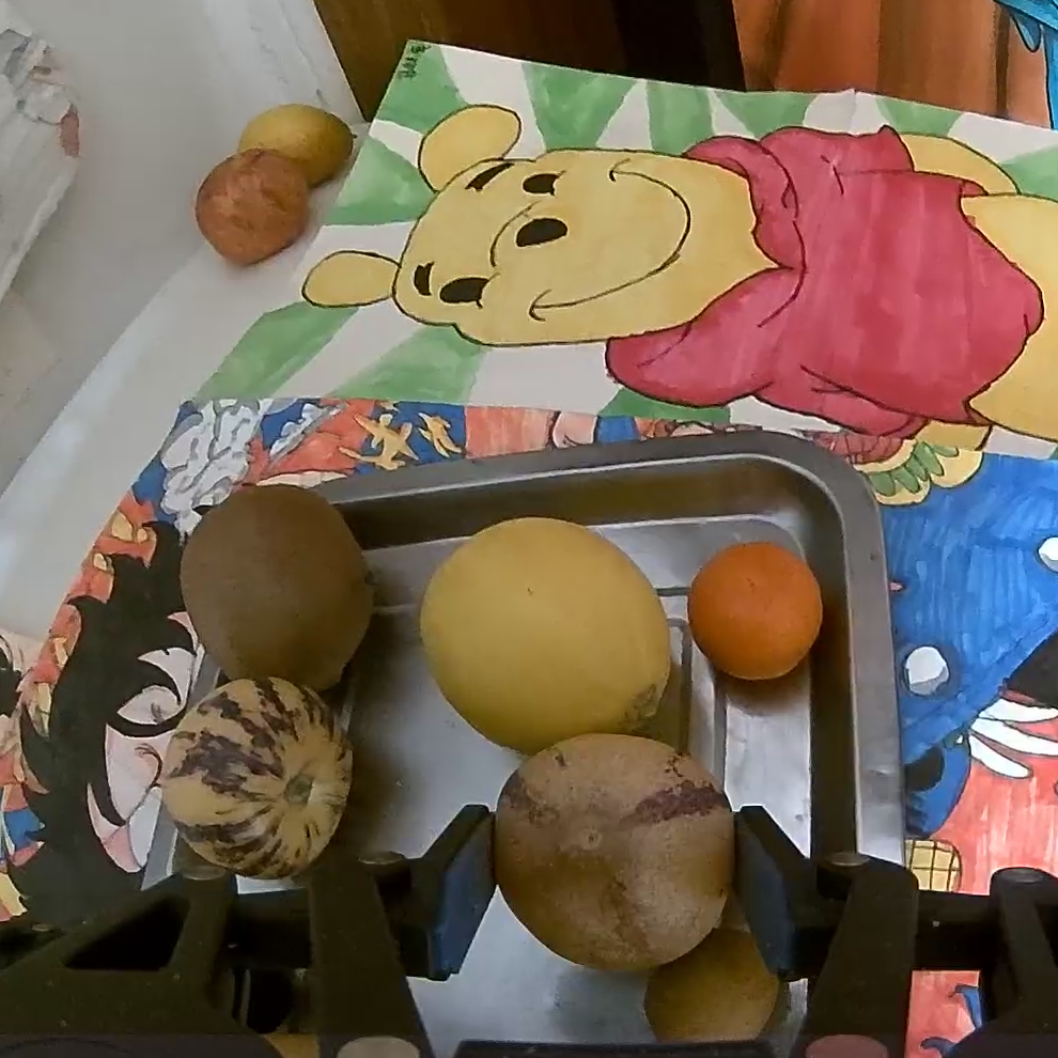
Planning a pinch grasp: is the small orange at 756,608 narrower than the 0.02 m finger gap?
Nope.
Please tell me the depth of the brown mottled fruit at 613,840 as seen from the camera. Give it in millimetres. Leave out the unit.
123
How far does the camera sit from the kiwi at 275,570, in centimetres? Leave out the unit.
20.2
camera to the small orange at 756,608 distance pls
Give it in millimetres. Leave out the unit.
183
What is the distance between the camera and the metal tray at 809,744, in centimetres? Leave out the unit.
18.8
